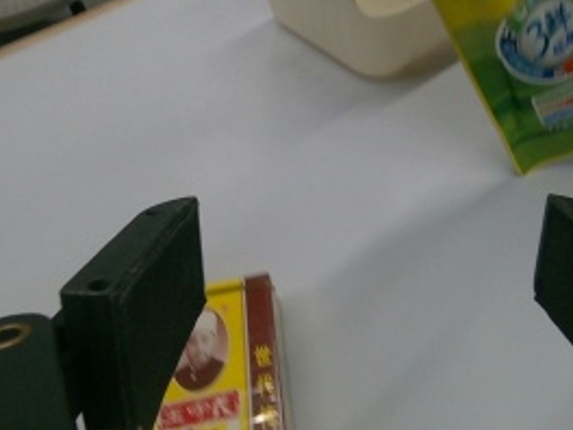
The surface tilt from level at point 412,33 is 82 deg.
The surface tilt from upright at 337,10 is 6 deg.
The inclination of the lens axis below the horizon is 51 deg.
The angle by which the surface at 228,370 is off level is 1 deg.
